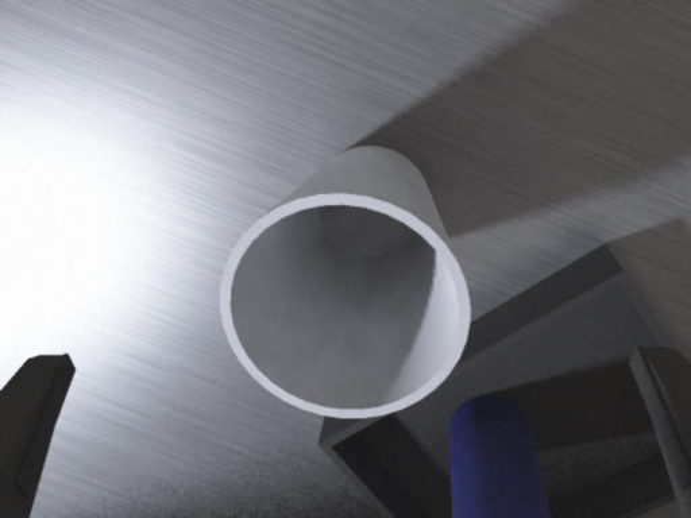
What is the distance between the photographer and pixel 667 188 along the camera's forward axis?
0.829 ft

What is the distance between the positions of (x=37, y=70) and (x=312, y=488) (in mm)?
229

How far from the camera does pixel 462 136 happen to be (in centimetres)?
25.4

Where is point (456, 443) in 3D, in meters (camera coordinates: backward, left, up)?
(-0.278, -0.047, -0.078)

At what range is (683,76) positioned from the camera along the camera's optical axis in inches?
9.31

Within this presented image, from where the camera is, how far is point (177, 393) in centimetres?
31.8

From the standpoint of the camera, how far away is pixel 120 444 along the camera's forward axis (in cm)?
33.4

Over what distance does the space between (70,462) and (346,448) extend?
0.152 meters

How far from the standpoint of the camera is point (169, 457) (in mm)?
334

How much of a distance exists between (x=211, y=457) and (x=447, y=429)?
120 mm

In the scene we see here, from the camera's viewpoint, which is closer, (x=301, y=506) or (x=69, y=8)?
(x=69, y=8)

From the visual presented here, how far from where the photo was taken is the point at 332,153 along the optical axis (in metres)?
0.262

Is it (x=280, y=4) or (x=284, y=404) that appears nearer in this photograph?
(x=280, y=4)

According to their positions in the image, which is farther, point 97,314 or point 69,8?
point 97,314

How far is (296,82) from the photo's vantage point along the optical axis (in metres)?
0.253

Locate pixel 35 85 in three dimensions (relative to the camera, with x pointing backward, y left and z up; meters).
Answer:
(-0.266, 0.125, 0.070)

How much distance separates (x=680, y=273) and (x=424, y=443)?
0.441ft

